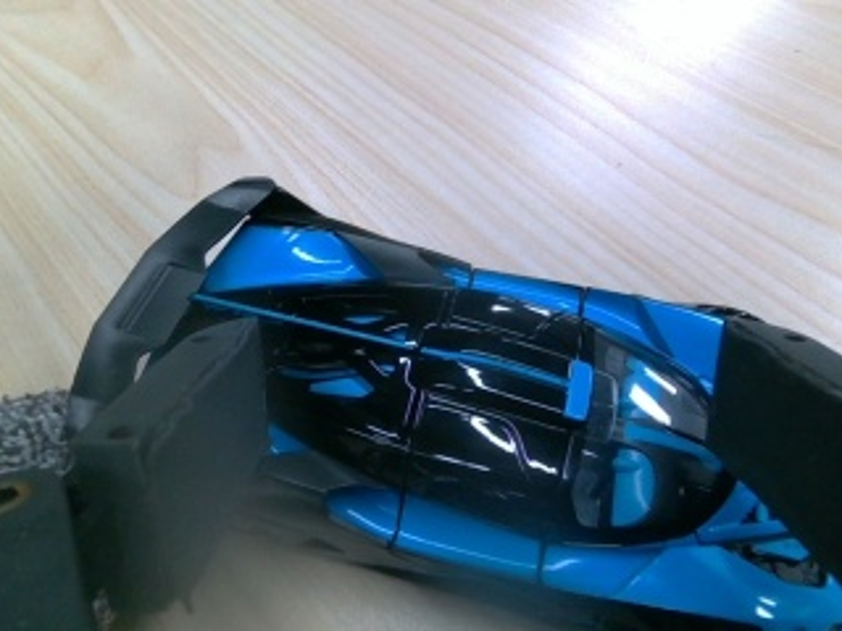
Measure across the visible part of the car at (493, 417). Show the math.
Actual size: about 5.1 cm
Opposite edges: (452, 566), (532, 280)
Size in pixels = sqrt((532 - 452)^2 + (566 - 280)^2) = 297 px
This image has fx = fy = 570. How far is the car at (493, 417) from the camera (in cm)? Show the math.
Depth = focal length * actual size / size in pixels = 570 * 5.1 / 297 = 9.8 cm
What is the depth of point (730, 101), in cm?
20.4
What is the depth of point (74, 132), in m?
0.187
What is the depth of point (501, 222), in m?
0.168
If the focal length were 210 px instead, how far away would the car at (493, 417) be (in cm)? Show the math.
Depth = focal length * actual size / size in pixels = 210 * 5.1 / 297 = 3.6 cm
